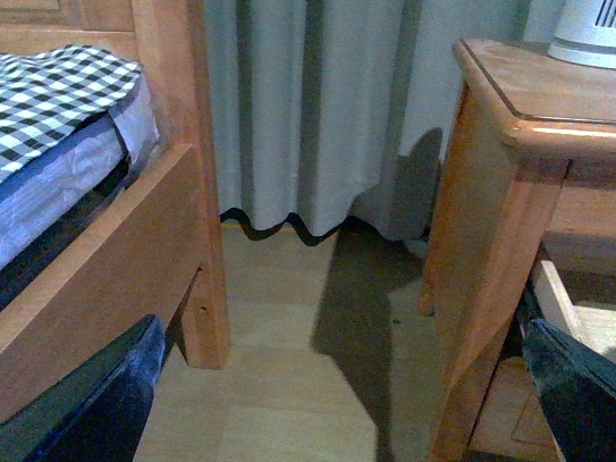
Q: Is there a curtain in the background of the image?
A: Yes, a curtain hangs in the background.
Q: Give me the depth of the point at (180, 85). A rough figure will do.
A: 482 millimeters
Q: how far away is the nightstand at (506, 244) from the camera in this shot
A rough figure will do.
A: 389 millimeters
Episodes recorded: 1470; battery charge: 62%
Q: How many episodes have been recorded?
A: 1470 episodes
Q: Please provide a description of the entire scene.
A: A wooden bed frame with a checked cloth on its bedding stands on the left, and a wooden cabinet with a white object on top stands on the right. Between them is a pale floor, with a grey curtain hanging at the back. Dark gripper fingers are visible at the lower left and lower right edges.
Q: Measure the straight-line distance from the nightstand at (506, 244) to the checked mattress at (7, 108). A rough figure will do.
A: 409 millimeters
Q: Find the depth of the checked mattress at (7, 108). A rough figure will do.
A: 328 millimeters
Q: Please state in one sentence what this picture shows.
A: The picture shows part of a wooden bed frame on the left and a wooden cabinet on the right, with a grey curtain behind them.
